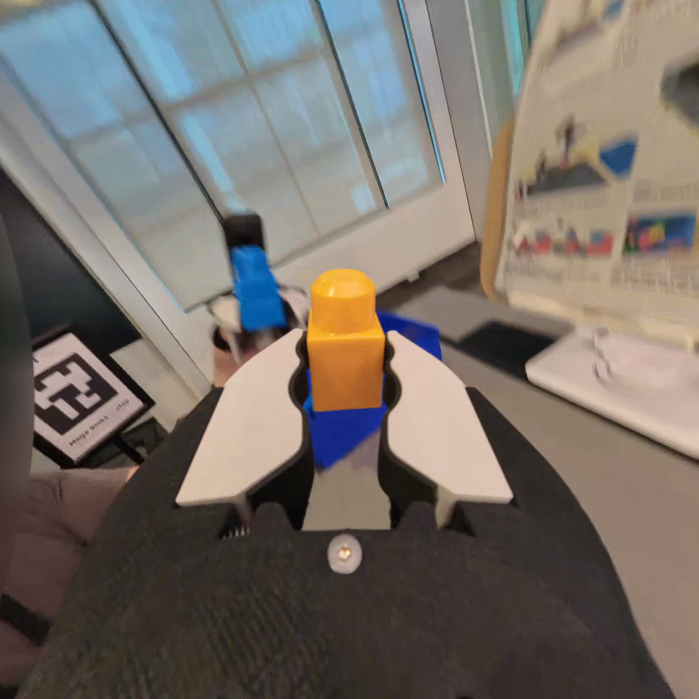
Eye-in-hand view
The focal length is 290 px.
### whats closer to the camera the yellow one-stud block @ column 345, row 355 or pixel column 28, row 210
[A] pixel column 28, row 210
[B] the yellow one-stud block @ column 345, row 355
B

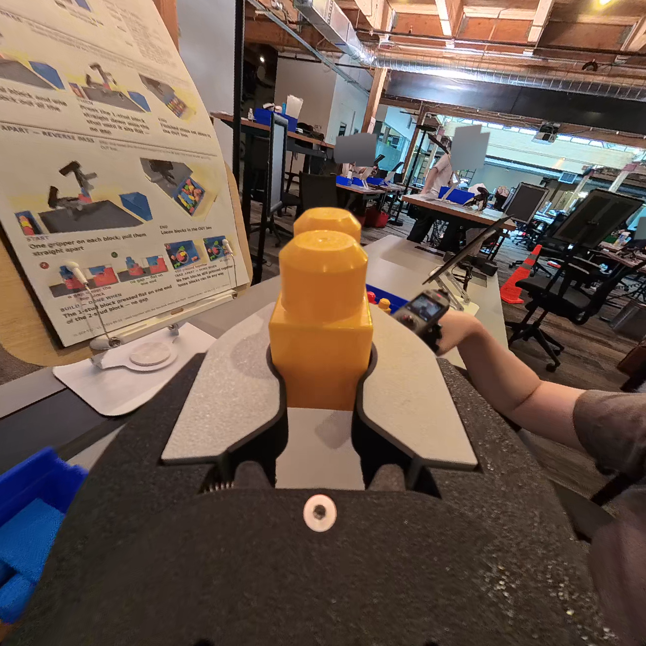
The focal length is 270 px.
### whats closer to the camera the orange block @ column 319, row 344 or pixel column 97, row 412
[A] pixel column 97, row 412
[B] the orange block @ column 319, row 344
B

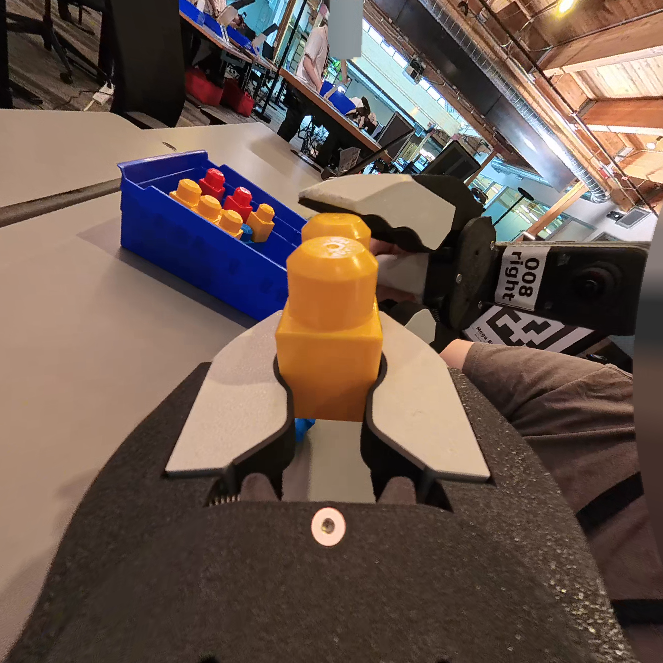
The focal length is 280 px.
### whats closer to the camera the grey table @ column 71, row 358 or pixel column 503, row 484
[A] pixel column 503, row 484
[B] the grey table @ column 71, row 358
A

